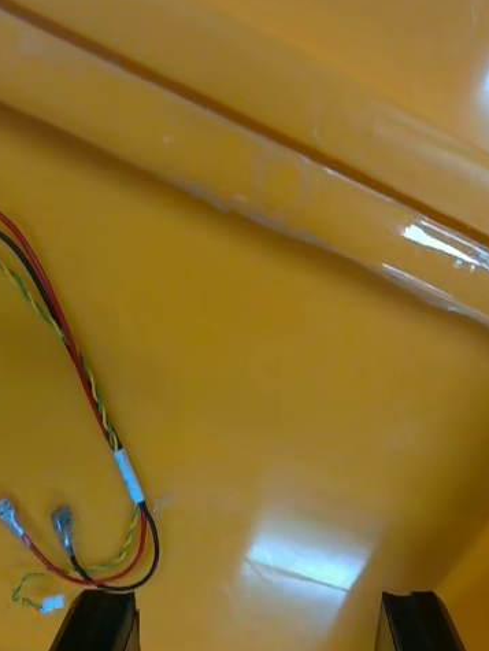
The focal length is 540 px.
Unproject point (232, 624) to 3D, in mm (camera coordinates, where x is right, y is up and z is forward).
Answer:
(-6, -134, 237)

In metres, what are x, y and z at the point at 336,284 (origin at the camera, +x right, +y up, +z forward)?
(0.032, 0.014, 0.187)

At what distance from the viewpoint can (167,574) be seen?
22.6 cm

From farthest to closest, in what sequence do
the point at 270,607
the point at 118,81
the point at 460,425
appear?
the point at 270,607 > the point at 460,425 > the point at 118,81

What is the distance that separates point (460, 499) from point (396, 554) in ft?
0.12

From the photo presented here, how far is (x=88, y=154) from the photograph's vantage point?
6.73 inches

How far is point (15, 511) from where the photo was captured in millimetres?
214

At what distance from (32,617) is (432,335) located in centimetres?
20.6

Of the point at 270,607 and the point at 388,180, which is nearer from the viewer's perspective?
the point at 388,180

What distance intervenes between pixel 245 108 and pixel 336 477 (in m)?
0.15

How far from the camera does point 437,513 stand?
221 mm

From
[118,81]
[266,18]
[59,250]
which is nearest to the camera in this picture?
[118,81]

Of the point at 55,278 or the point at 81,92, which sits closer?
the point at 81,92

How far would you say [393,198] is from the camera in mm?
116

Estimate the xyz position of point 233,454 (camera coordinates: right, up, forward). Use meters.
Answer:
(-0.004, -0.050, 0.208)

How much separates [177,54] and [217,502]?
0.540ft

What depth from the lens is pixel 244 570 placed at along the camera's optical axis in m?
0.23

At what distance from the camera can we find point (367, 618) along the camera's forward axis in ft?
0.78

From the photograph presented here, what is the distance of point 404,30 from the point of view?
16.1cm

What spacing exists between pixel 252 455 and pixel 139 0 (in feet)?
0.51

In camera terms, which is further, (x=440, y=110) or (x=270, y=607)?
(x=270, y=607)

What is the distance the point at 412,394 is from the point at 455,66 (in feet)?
0.36

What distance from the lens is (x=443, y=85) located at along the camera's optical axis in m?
0.17
